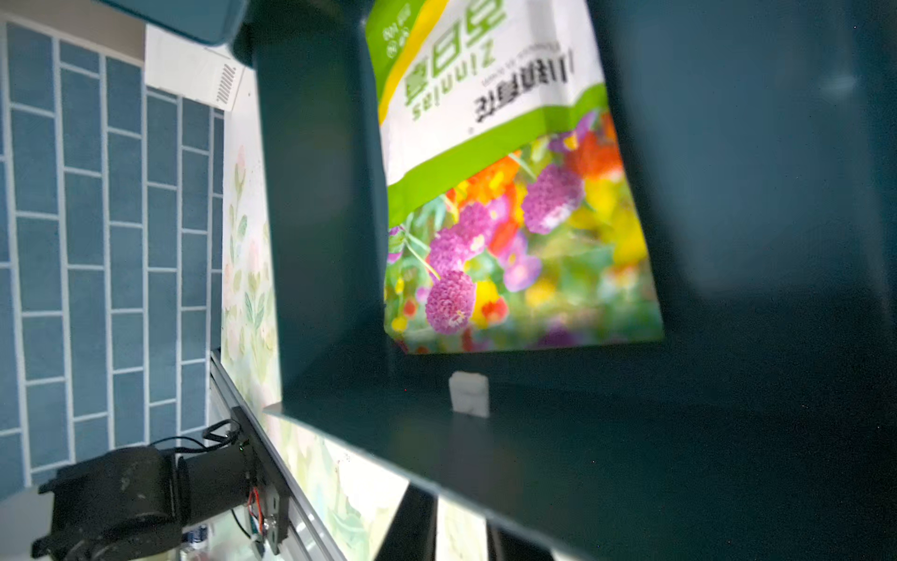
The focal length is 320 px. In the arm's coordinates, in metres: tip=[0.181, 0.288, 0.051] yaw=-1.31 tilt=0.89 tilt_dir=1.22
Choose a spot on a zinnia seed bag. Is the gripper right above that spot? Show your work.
Zinnia seed bag: pixel (518, 265)
Where the gripper would land: (495, 447)
Error right in the picture ~ 0.010 m
Error up in the picture ~ 0.058 m
Picture right, in the arm's axes = (cos(yaw), sin(yaw)) = (cos(-1.31), sin(-1.31)) = (0.258, -0.966)
Picture up, in the arm's axes = (-sin(yaw), cos(yaw)) = (0.966, 0.258)
Move = error right * picture right + error up * picture up = 0.010 * (0.258, -0.966) + 0.058 * (0.966, 0.258) = (0.059, 0.005) m
Target = tip + move = (0.181, 0.288) + (0.059, 0.005) = (0.240, 0.293) m
Distance to move = sqrt(0.059**2 + 0.005**2) = 0.059 m
Lined up (within 0.02 m)? 0.059 >= 0.02, so no
